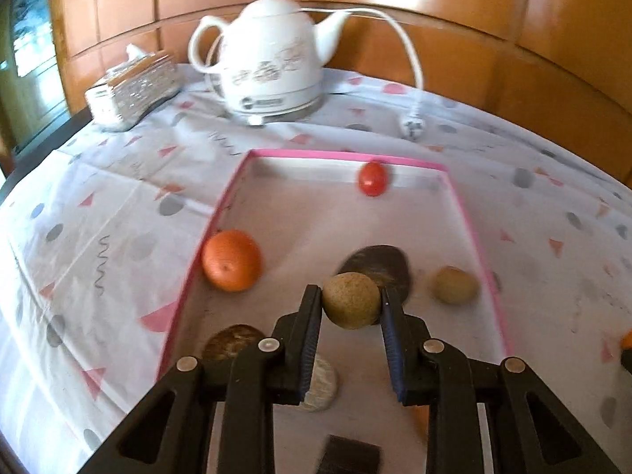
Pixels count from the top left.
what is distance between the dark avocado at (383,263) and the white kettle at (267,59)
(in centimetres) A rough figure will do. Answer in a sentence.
The white kettle at (267,59) lies at a distance from the dark avocado at (383,263) of about 27 centimetres.
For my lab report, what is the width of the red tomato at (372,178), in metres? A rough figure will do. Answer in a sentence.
The red tomato at (372,178) measures 0.03 metres across.
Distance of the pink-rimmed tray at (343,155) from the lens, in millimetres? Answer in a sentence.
From where the picture was taken, the pink-rimmed tray at (343,155) is about 242 millimetres away.
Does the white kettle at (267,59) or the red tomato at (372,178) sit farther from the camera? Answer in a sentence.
Given the white kettle at (267,59) and the red tomato at (372,178), the farther one from the lens is the white kettle.
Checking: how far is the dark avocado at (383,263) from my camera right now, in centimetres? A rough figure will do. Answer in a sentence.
The dark avocado at (383,263) is at a depth of 16 centimetres.
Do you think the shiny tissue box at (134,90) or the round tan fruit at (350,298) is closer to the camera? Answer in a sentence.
The nearer to the camera, of the shiny tissue box at (134,90) and the round tan fruit at (350,298), is the round tan fruit.
